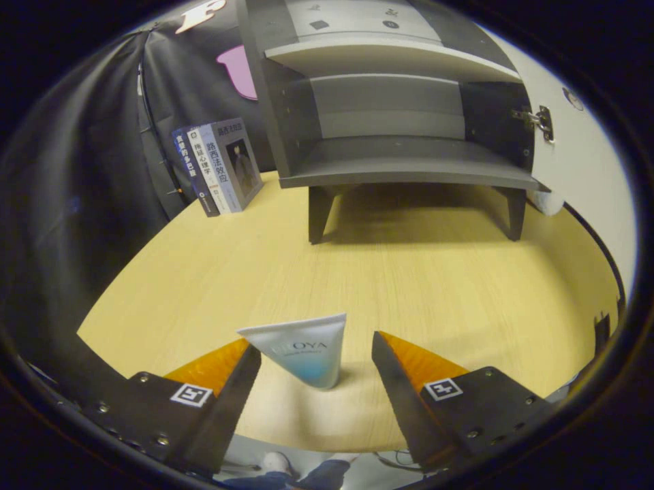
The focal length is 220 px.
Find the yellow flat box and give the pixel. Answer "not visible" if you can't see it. not visible
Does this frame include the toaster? no
Depth to the wooden table at column 420, row 285, please. (in centimetres)
Answer "not visible" if you can't see it. 24
